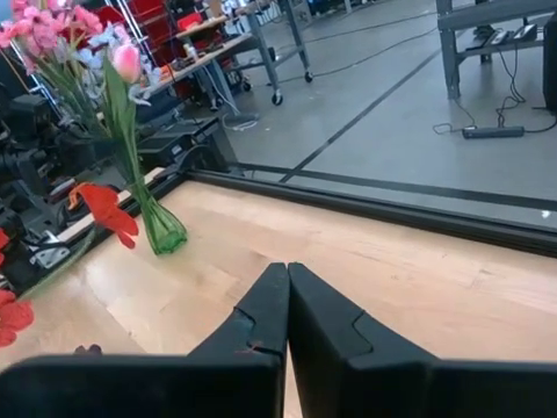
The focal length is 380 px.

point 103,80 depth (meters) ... 0.48
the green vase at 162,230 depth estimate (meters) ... 0.59
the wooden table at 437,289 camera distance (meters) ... 0.37
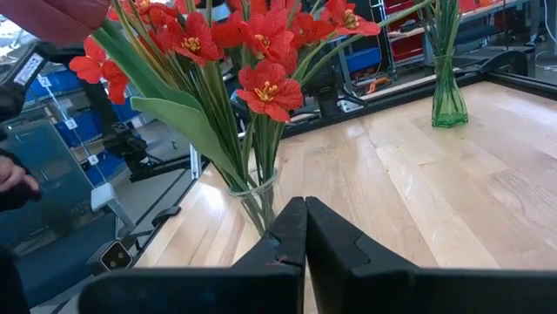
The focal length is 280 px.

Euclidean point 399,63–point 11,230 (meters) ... 4.17
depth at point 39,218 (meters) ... 2.20
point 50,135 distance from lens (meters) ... 2.51
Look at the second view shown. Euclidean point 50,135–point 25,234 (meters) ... 0.89
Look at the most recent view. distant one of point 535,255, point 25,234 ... point 25,234
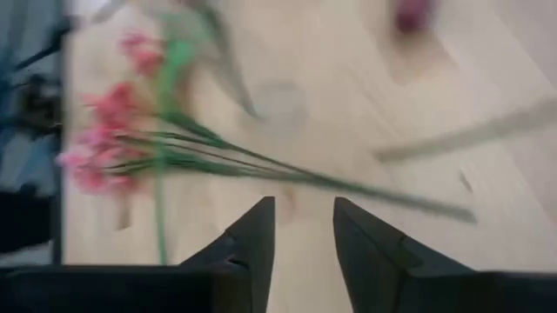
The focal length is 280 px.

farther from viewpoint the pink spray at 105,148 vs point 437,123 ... pink spray at 105,148
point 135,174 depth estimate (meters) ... 0.29
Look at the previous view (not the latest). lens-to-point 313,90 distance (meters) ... 0.72
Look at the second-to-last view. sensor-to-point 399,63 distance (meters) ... 3.53
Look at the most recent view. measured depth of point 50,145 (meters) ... 0.34
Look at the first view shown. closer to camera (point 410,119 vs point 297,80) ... point 410,119
